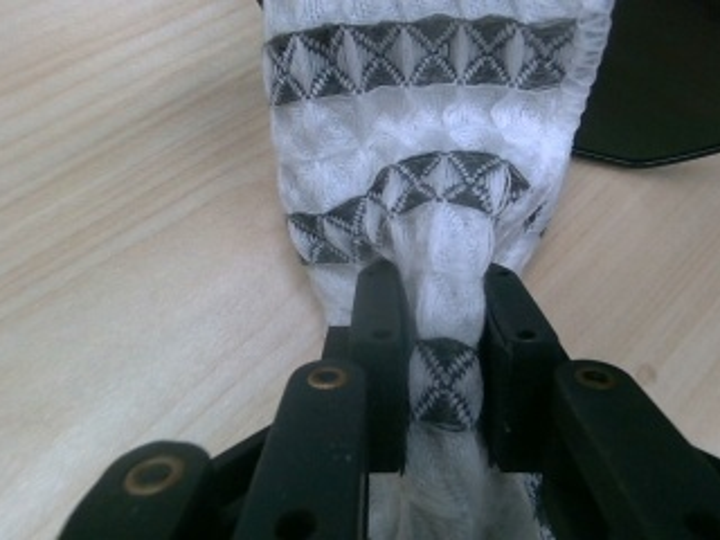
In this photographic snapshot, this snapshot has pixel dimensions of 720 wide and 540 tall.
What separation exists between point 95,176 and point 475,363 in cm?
11.1

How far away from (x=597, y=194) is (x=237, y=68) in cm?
11.8

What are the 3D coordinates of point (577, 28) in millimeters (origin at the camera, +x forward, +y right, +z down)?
(85, 39, -43)

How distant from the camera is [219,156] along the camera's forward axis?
13.8cm

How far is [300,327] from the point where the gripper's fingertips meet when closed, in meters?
0.035

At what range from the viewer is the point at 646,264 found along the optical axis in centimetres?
14.6

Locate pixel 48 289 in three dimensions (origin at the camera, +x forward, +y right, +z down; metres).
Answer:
(0.121, -0.075, 0.005)

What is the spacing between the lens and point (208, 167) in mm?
137

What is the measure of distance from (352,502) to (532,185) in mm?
64

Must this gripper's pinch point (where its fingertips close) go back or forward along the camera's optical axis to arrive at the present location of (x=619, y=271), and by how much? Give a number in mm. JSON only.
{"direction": "forward", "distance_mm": 31}

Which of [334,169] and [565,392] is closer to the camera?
[565,392]

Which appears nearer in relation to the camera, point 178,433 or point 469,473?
point 469,473

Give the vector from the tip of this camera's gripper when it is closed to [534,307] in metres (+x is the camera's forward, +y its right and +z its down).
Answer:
(-0.033, 0.013, -0.001)

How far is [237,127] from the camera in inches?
5.59

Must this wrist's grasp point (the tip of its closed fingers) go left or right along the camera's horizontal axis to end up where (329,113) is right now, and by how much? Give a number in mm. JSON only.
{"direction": "left", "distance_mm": 22}

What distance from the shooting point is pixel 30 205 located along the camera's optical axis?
127 mm

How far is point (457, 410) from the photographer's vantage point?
75mm

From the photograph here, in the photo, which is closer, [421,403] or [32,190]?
[421,403]

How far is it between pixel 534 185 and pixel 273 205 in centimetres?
7.3

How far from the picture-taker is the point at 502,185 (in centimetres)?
8.2

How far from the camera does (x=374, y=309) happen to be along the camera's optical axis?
7.9cm

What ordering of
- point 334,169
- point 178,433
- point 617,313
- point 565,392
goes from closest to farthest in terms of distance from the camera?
point 565,392 → point 334,169 → point 178,433 → point 617,313

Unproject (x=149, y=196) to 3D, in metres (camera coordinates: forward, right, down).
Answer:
(0.132, -0.055, -0.019)

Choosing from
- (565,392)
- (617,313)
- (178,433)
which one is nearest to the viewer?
(565,392)

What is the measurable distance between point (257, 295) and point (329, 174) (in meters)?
0.048

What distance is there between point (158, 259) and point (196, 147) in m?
0.034

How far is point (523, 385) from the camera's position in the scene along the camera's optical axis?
0.232 ft
